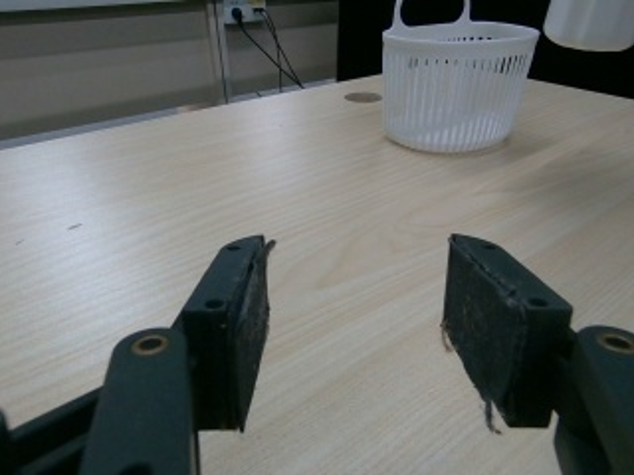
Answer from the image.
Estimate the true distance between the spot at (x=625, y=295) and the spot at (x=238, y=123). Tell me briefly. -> The spot at (x=238, y=123) lies at a distance from the spot at (x=625, y=295) of about 38.3 cm.
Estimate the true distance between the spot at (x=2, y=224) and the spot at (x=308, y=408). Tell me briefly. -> The spot at (x=308, y=408) lies at a distance from the spot at (x=2, y=224) of about 25.6 cm.
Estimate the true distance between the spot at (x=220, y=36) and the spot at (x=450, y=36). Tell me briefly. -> The spot at (x=450, y=36) lies at a distance from the spot at (x=220, y=36) of about 137.7 cm.
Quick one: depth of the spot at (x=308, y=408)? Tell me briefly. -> The spot at (x=308, y=408) has a depth from the camera of 17.0 cm.
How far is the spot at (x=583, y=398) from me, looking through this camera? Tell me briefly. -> Measured from the camera, the spot at (x=583, y=398) is 6.2 cm away.
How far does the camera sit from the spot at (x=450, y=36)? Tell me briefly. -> The distance from the camera to the spot at (x=450, y=36) is 41.7 cm.
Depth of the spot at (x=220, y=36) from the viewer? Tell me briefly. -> The spot at (x=220, y=36) is at a depth of 158.5 cm.
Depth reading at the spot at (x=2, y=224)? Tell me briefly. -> The distance from the camera to the spot at (x=2, y=224) is 29.5 cm.
